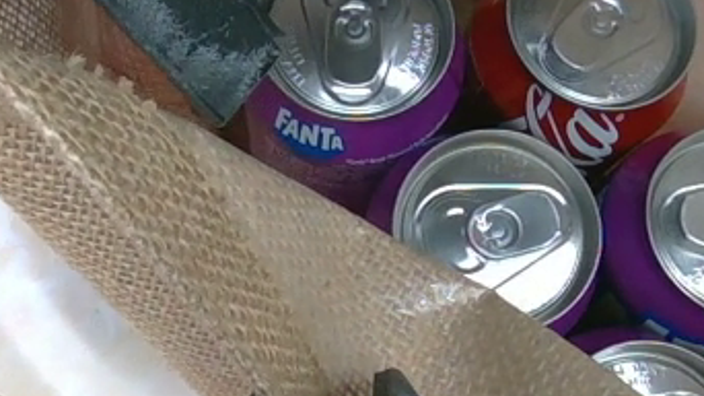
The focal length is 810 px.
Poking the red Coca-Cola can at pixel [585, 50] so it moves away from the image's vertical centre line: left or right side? left
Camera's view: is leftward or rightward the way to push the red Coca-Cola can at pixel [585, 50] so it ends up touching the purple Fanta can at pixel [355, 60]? leftward
